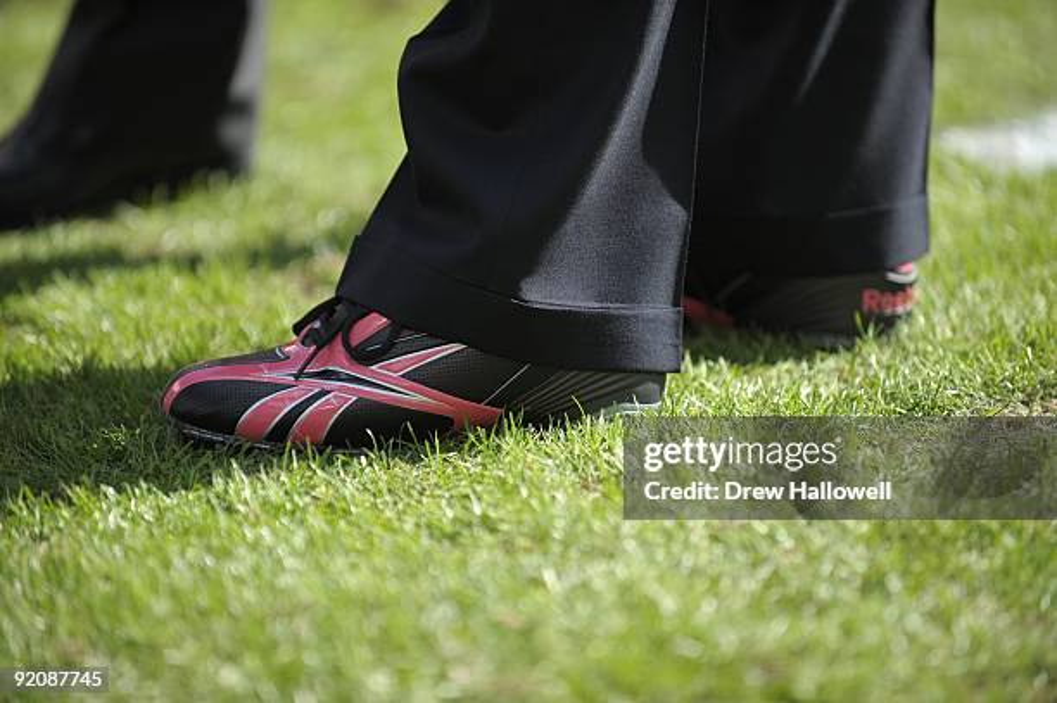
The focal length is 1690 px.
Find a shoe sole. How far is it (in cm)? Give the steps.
Position in the image: (277, 446)
Edges: (173, 429), (660, 405)
Size in the image = √((660 - 173)² + (429 - 405)²) = 488 px
Real size ≈ 29.0 cm
Distance = focal length · real size / size in the image = 1690 · 29.0 / 488 = 100.4 cm
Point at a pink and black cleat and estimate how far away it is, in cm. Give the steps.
Position in the image: (380, 386)
Edges: (166, 389), (664, 382)
Size in the image = √((664 - 166)² + (389 - 382)²) = 498 px
Real size ≈ 29.4 cm
Distance = focal length · real size / size in the image = 1690 · 29.4 / 498 = 99.8 cm
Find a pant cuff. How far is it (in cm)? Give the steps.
Position in the image: (510, 316)
Edges: (344, 278), (679, 354)
Size in the image = √((679 - 344)² + (354 - 278)²) = 344 px
Real size ≈ 19.8 cm
Distance = focal length · real size / size in the image = 1690 · 19.8 / 344 = 97.3 cm
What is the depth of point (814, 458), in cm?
95.9
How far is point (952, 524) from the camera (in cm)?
89.0
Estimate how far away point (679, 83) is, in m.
0.970
